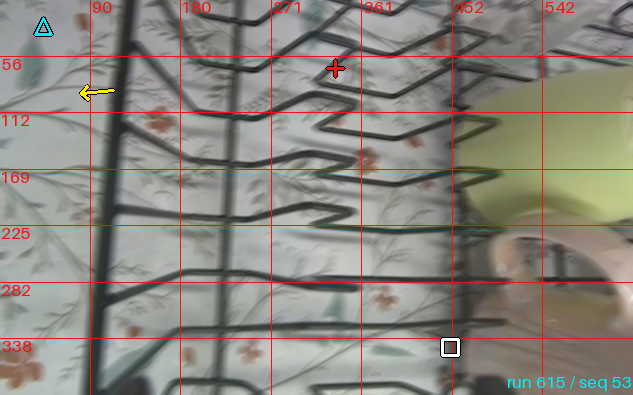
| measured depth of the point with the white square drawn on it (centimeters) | 33.3 |
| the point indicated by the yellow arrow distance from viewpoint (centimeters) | 25.8 |
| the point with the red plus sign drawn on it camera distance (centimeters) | 30.9 |
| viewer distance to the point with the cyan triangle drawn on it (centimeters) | 25.3 |
